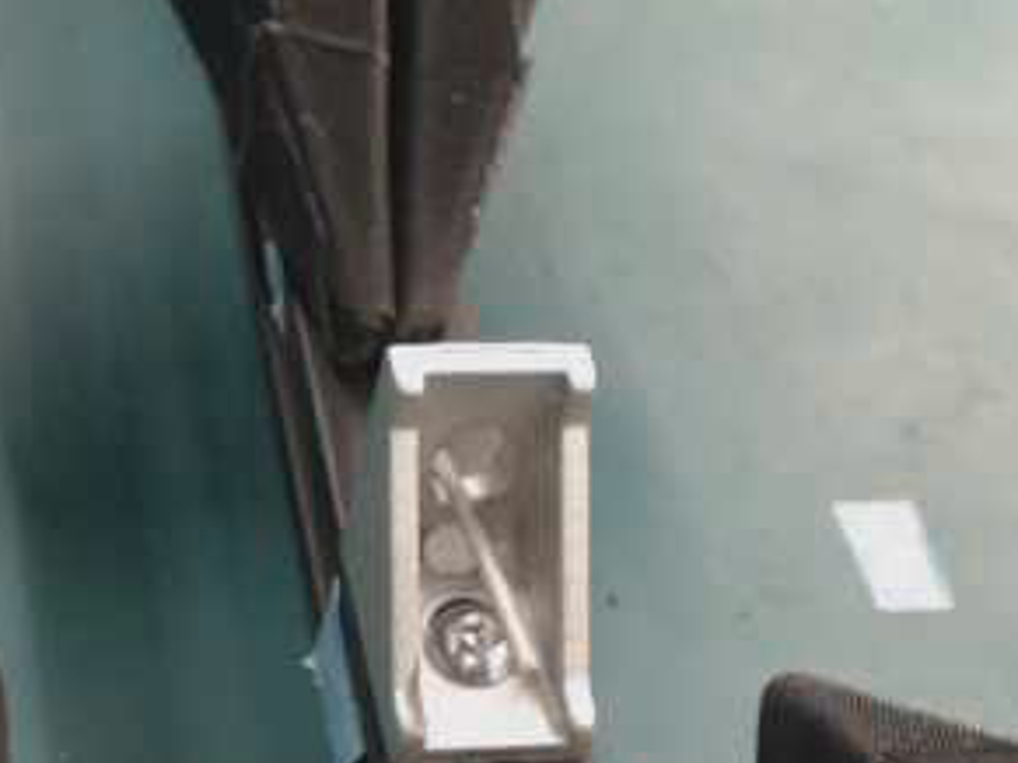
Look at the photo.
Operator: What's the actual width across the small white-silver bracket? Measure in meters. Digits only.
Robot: 0.02
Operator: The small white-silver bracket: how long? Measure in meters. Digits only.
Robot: 0.04
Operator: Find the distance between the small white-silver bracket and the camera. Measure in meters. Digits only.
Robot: 0.21
